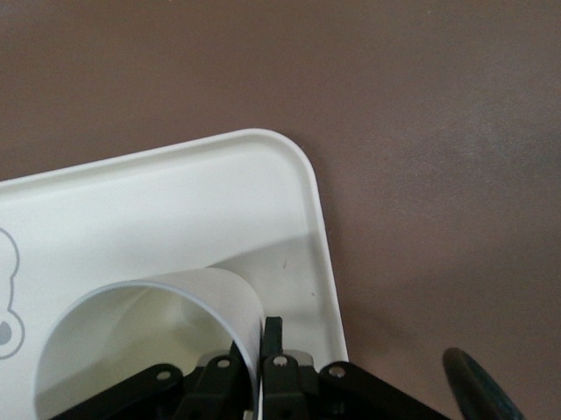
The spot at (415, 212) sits 18 centimetres from the camera.
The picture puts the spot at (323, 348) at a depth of 19 centimetres.
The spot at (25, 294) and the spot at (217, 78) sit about 17 centimetres from each other.
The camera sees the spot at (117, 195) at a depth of 20 centimetres.
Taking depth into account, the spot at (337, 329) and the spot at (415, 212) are 8 centimetres apart.
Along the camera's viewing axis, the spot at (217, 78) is 19 centimetres out.
